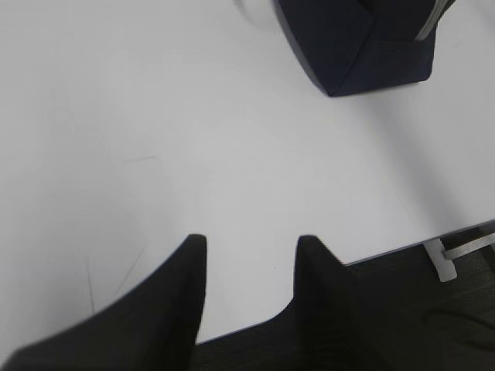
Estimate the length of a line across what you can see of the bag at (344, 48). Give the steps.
Real span ~ 16.7 cm
Opposite edges: (292, 48), (434, 48)
Span in the image = 434 - 292 = 142 px
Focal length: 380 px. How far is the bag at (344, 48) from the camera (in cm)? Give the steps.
Depth = focal length * real span / span in the image = 380 * 16.7 / 142 = 44.7 cm
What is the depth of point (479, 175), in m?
0.409
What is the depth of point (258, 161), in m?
0.392
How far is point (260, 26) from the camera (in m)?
0.497
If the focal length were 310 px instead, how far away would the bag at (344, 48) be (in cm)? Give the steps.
Depth = focal length * real span / span in the image = 310 * 16.7 / 142 = 36.5 cm
